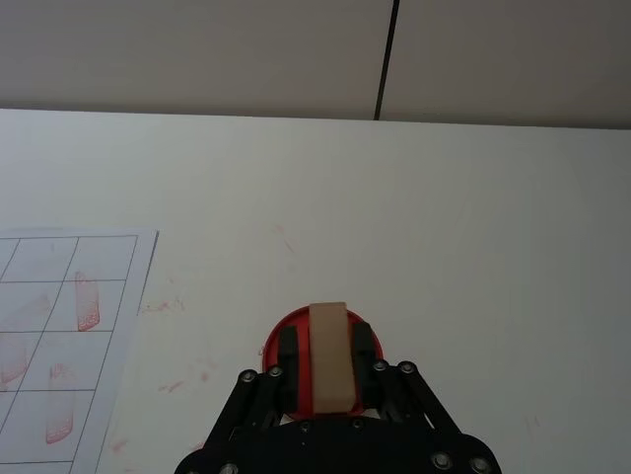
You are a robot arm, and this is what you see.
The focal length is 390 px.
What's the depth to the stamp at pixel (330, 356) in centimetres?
15.8
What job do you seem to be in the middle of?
I seem to be pressing a wooden block into a round red dish to make red marks on a gridded sheet.
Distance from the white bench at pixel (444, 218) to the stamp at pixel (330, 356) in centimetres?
17.2
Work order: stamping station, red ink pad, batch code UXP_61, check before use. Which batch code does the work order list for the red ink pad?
The work order lists batch code UXP_61.
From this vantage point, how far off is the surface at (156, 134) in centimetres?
33.3
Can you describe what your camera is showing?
My black gripper holds a tan block over a round red dish on a white table, with a gridded sheet bearing red marks on the left and some red smudges on the tabletop.
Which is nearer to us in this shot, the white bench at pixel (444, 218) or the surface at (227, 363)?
surface at (227, 363)
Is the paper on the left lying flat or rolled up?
The paper is lying flat on the table.
